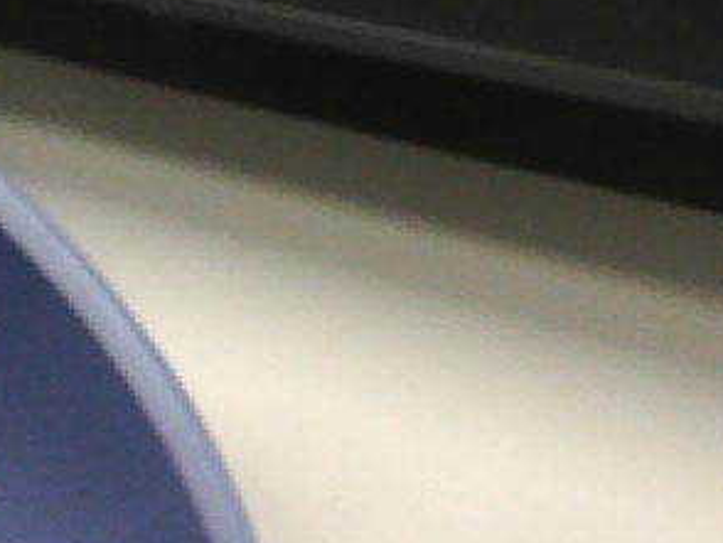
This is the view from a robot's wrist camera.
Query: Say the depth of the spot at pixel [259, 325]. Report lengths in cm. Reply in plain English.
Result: From the lens, the spot at pixel [259, 325] is about 39.9 centimeters away.
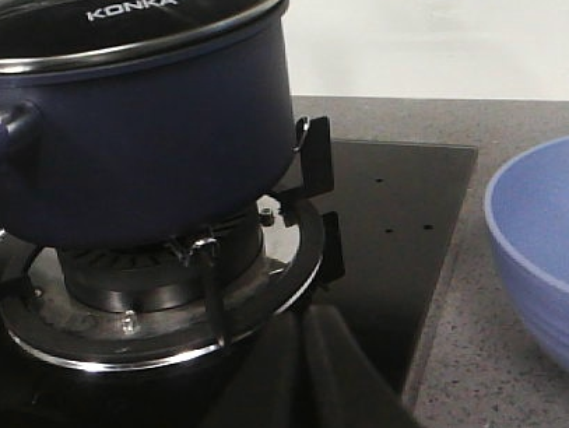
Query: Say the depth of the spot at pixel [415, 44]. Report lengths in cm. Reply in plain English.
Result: From the lens, the spot at pixel [415, 44] is about 56.8 centimeters away.
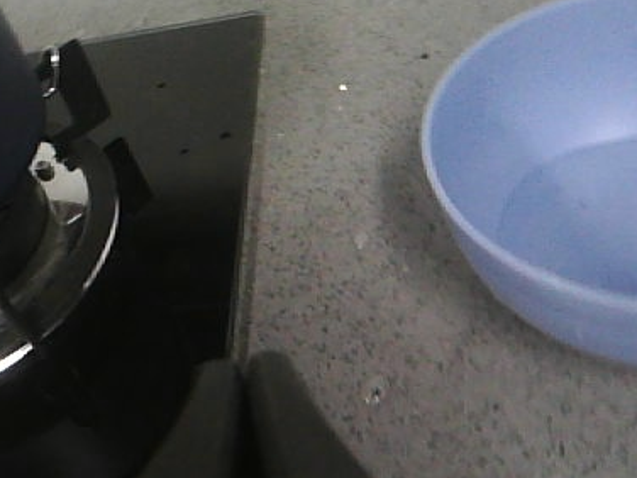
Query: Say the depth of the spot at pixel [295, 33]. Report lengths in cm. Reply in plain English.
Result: From the lens, the spot at pixel [295, 33] is about 48.0 centimeters away.
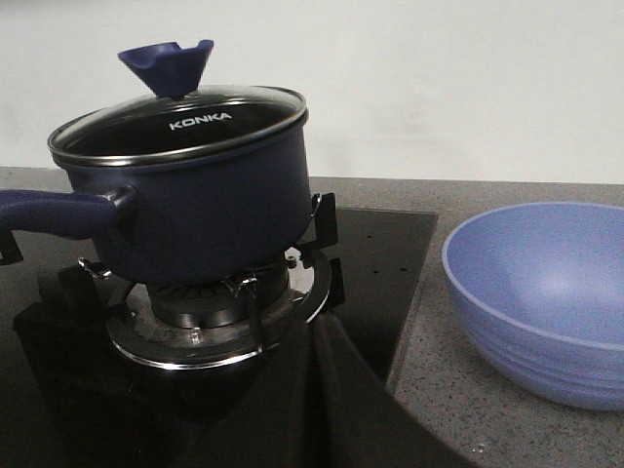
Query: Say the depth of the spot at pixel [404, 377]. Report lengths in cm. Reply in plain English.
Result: From the lens, the spot at pixel [404, 377] is about 30.1 centimeters away.
